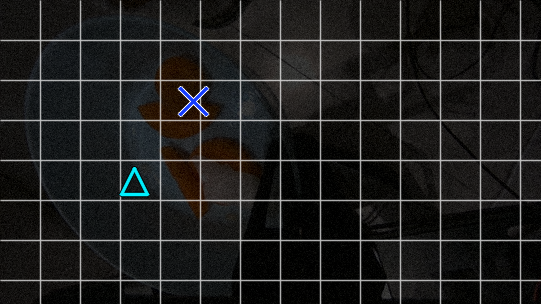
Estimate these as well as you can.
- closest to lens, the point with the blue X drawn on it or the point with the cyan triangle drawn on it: the point with the blue X drawn on it
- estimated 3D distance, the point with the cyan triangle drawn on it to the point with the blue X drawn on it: 5.9 centimetres
